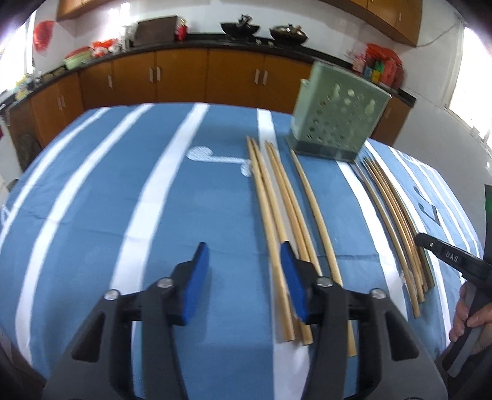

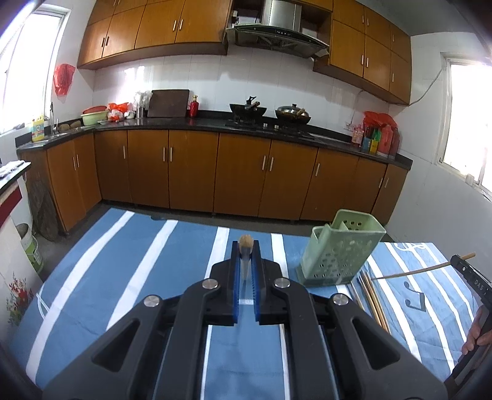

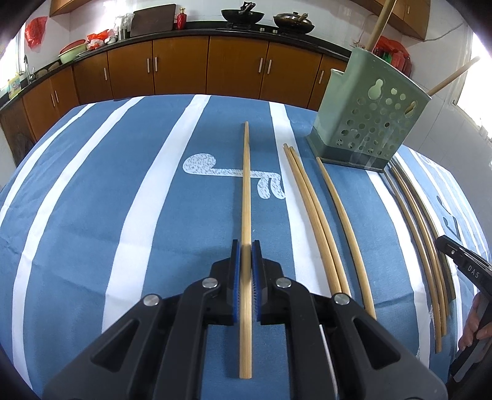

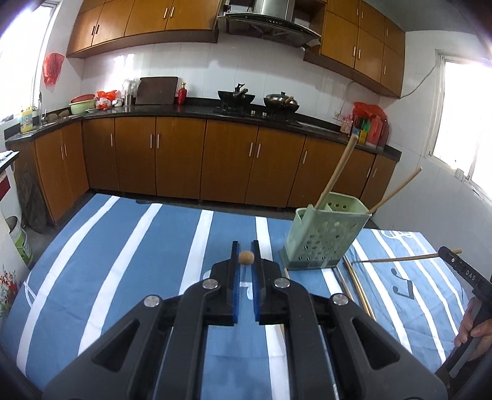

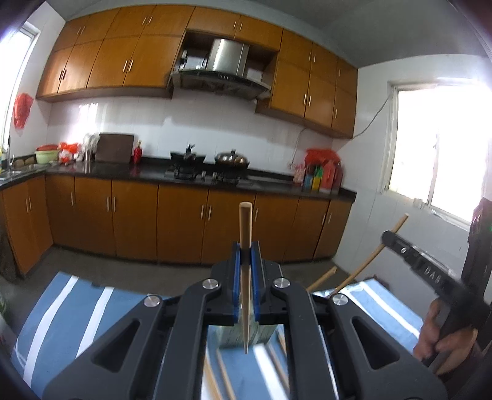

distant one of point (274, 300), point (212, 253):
point (212, 253)
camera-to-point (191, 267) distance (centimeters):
153.7
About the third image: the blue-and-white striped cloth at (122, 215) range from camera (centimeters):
13.3
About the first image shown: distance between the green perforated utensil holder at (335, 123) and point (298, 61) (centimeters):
119.8
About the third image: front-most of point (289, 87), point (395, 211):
point (395, 211)
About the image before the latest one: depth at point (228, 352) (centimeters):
19.0
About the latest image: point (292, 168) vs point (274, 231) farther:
point (292, 168)
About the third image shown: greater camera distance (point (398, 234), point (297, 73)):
point (297, 73)
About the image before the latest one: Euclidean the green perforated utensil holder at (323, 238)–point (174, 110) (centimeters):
140.7
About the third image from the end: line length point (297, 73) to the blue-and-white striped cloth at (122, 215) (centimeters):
136.1
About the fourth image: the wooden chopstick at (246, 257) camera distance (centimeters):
11.9
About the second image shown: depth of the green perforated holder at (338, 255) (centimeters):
28.8
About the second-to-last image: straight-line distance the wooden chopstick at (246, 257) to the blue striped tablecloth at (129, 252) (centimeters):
28.5
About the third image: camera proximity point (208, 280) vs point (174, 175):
point (208, 280)
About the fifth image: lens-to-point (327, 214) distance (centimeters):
178.9
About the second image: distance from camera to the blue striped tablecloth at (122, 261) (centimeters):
30.4
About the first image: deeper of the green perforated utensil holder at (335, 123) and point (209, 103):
point (209, 103)
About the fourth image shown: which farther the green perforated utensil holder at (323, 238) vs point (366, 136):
point (366, 136)
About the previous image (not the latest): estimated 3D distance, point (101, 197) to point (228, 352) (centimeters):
48.2
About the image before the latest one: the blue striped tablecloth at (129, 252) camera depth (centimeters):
29.5
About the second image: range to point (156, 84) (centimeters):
153.6
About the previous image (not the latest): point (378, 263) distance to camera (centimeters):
37.7
